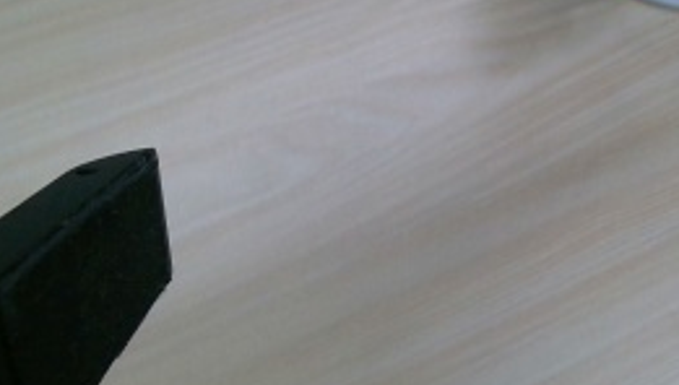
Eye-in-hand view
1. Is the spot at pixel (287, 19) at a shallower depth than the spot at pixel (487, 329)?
nope
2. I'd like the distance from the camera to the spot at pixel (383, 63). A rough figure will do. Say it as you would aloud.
eleven inches
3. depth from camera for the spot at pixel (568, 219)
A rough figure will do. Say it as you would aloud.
ten inches
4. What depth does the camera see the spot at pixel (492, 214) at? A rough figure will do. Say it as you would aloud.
ten inches
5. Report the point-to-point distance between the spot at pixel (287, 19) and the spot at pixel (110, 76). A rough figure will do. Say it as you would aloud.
three inches
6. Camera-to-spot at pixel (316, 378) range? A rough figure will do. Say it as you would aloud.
nine inches
